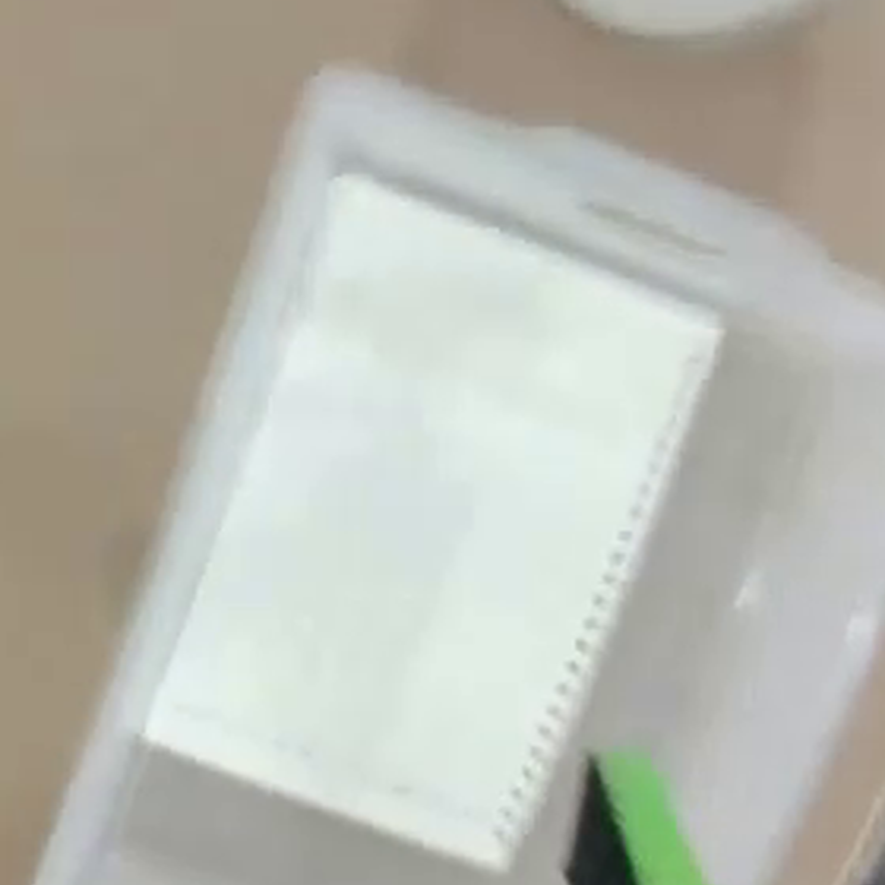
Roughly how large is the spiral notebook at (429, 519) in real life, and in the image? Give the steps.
Actual span ≈ 21.2 cm
Endpoints: (324, 806), (533, 240)
Span in pixels = √((533 - 324)² + (806 - 240)²) = 603 px
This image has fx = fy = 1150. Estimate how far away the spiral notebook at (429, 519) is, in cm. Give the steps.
Depth = focal length × actual span / span in pixels = 1150 × 21.2 / 603 = 40.4 cm
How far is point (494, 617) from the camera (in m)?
0.394
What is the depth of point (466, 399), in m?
0.386
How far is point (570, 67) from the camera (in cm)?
37.6
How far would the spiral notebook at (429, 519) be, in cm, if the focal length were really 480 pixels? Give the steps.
Depth = focal length × actual span / span in pixels = 480 × 21.2 / 603 = 16.9 cm
